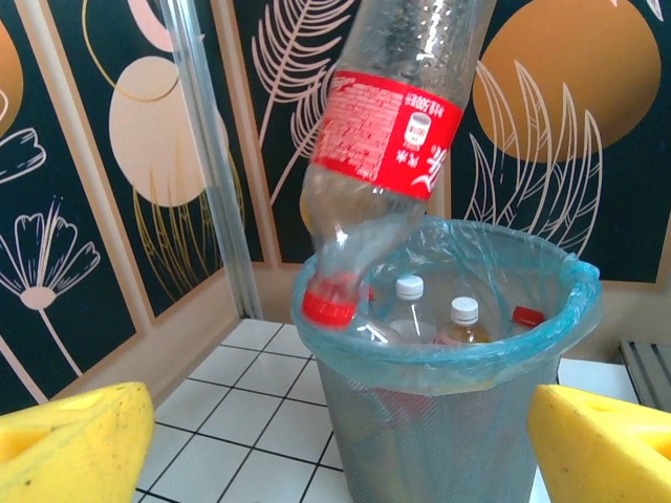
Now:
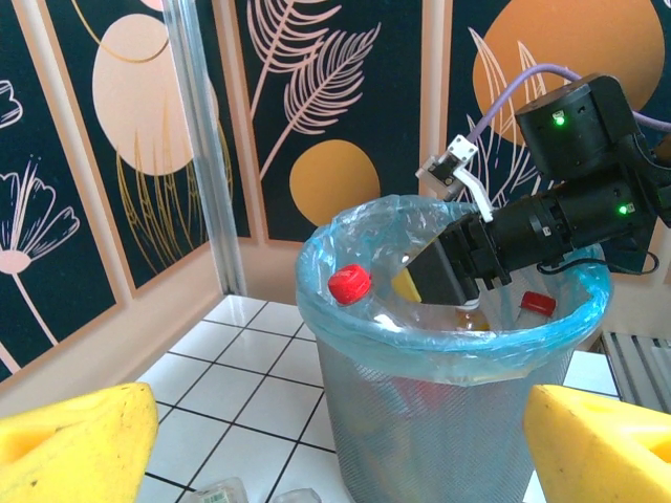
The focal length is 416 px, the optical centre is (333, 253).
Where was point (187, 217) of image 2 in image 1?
[201, 245]
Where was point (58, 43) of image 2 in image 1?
[77, 90]
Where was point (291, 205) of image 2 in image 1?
[303, 229]
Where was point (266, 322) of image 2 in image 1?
[283, 344]
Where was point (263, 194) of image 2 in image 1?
[274, 219]
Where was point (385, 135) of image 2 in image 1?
hidden
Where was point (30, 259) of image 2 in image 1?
[55, 294]
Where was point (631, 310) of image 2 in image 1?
[649, 319]
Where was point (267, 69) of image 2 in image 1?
[273, 100]
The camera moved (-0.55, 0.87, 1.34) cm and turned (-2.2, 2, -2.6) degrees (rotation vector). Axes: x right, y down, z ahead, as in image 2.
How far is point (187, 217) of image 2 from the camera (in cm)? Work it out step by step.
In image 1: (201, 245)
Lens distortion: small
With the camera's turn undone = (201, 245) rotated by (2.2, -2, 2.6) degrees = (185, 222)
Parallax in y = 222 - 217 = 5 px, too small to triangulate
Depth ≈ 79.8 cm
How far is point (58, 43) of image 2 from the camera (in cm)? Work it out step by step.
In image 1: (77, 90)
Lens distortion: small
With the camera's turn undone = (77, 90) rotated by (2.2, -2, 2.6) degrees = (60, 55)
Parallax in y = 55 - 43 = 12 px
Pixels from centre = 55 - 253 = -198 px
Depth = (focal length * move down - pixels from centre * move ahead) / parallax = (416 * 0.87 - (-198) * 1.34) / 12 = (361.92 - (-265.32)) / 12 = 627.24 / 12 = 52.3 cm
